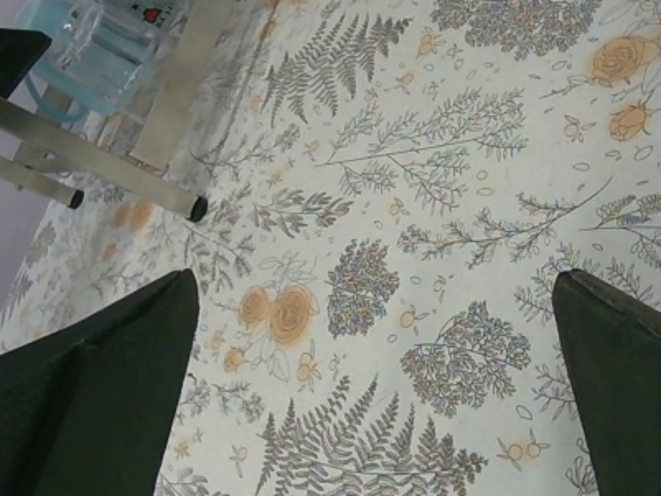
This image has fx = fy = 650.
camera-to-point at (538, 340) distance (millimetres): 302
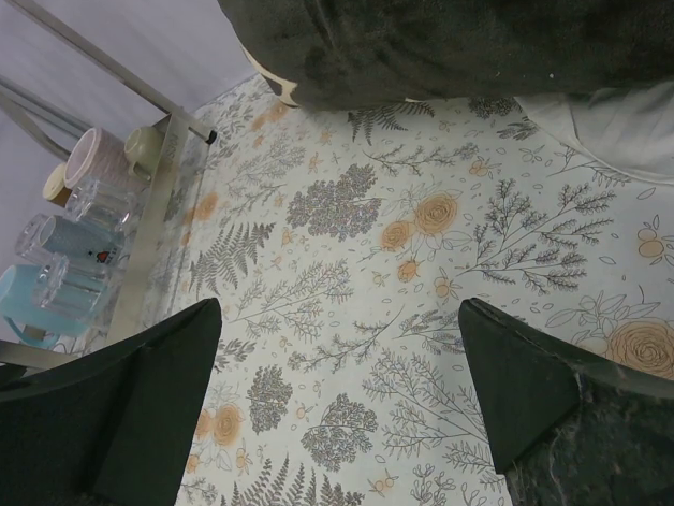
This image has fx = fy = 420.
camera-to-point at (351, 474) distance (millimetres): 318
